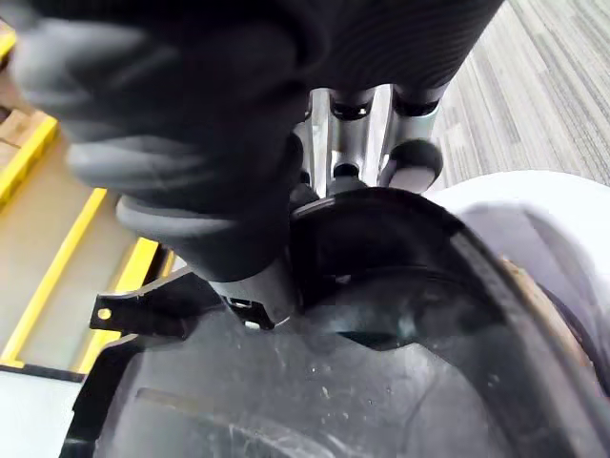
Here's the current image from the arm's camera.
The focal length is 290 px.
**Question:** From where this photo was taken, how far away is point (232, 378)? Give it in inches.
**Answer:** Roughly 4.4 inches.

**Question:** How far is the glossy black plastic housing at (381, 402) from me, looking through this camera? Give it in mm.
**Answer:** Roughly 84 millimetres.

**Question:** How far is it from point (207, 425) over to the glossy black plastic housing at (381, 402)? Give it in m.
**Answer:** Roughly 0.069 metres.

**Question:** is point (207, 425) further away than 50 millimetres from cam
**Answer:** Yes.

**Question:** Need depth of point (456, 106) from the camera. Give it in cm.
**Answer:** Roughly 82.5 centimetres.

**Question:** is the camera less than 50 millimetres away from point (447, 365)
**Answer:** No.

